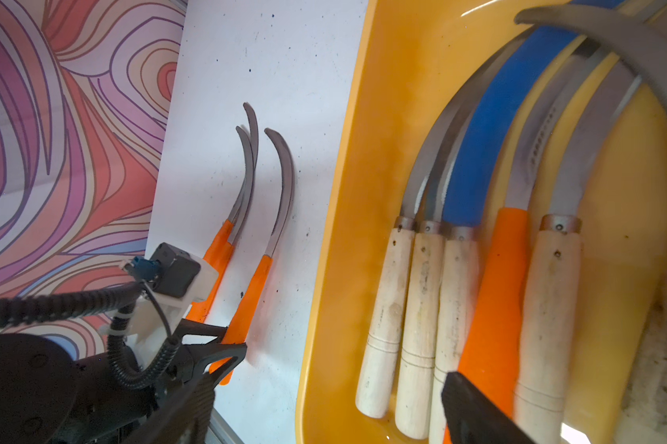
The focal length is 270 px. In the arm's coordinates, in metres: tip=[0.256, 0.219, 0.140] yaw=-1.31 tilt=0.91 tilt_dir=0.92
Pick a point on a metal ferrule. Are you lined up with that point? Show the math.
Metal ferrule: pixel (565, 224)
Where the gripper would land if lowered vertically: (431, 346)
Gap right in the picture ≈ 0.077 m
Gap up in the picture ≈ 0.066 m
Picture right, in the arm's axes = (cos(yaw), sin(yaw)) = (cos(-1.31), sin(-1.31)) = (0.258, -0.966)
Picture up, in the arm's axes = (-sin(yaw), cos(yaw)) = (0.966, 0.258)
Move = gap right × picture right + gap up × picture up = 0.077 × (0.258, -0.966) + 0.066 × (0.966, 0.258) = (0.084, -0.057) m
New position = tip + move = (0.256, 0.219) + (0.084, -0.057) = (0.340, 0.162) m
Length of the move = √(0.084² + (-0.057)²) = 0.102 m
Lined up (within 0.02 m)? 0.102 ≥ 0.02, so no
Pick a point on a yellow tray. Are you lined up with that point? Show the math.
Yellow tray: pixel (425, 45)
Where the gripper would land if lowered vertically: (431, 346)
Gap right in the picture ≈ 0.012 m (measured parallel to the ground, though from here the point appears left of the landing spot)
Gap up in the picture ≈ 0.214 m
Picture right, in the arm's axes = (cos(yaw), sin(yaw)) = (cos(-1.31), sin(-1.31)) = (0.258, -0.966)
Picture up, in the arm's axes = (-sin(yaw), cos(yaw)) = (0.966, 0.258)
Move = gap right × picture right + gap up × picture up = 0.012 × (0.258, -0.966) + 0.214 × (0.966, 0.258) = (0.210, 0.044) m
New position = tip + move = (0.256, 0.219) + (0.210, 0.044) = (0.466, 0.263) m
Length of the move = √(0.210² + 0.044²) = 0.215 m
Lined up (within 0.02 m)? 0.215 ≥ 0.02, so no
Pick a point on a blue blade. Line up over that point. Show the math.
Blue blade: pixel (515, 79)
Where the gripper would land if lowered vertically: (431, 346)
Gap right in the picture ≈ 0.064 m
Gap up in the picture ≈ 0.161 m
Picture right, in the arm's axes = (cos(yaw), sin(yaw)) = (cos(-1.31), sin(-1.31)) = (0.258, -0.966)
Picture up, in the arm's axes = (-sin(yaw), cos(yaw)) = (0.966, 0.258)
Move = gap right × picture right + gap up × picture up = 0.064 × (0.258, -0.966) + 0.161 × (0.966, 0.258) = (0.172, -0.020) m
New position = tip + move = (0.256, 0.219) + (0.172, -0.020) = (0.428, 0.199) m
Length of the move = √(0.172² + (-0.020)²) = 0.173 m
Already lined up (within 0.02 m)? 0.173 ≥ 0.02, so no
